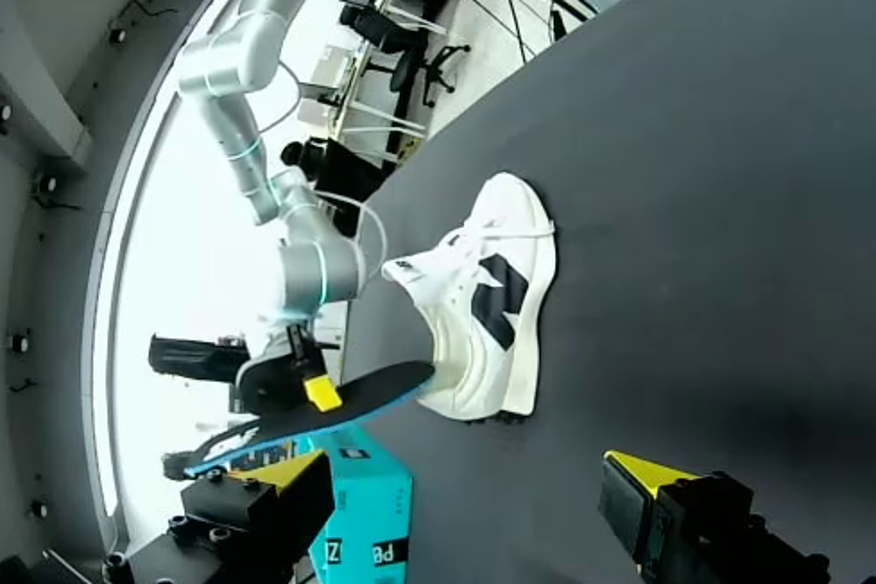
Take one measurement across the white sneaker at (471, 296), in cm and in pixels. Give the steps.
True size ≈ 21.3 cm
Endpoints: (465, 222), (483, 416)
Size in pixels = √((483 − 465)² + (416 − 222)²) = 195 px
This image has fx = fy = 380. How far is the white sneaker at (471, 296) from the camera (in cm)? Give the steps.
Distance = focal length × true size ÷ size in pixels = 380 × 21.3 ÷ 195 = 41.5 cm
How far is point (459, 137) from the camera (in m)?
0.661
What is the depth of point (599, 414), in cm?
32.5
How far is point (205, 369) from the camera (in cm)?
198.0
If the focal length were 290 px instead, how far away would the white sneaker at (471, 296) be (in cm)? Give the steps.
Distance = focal length × true size ÷ size in pixels = 290 × 21.3 ÷ 195 = 31.7 cm
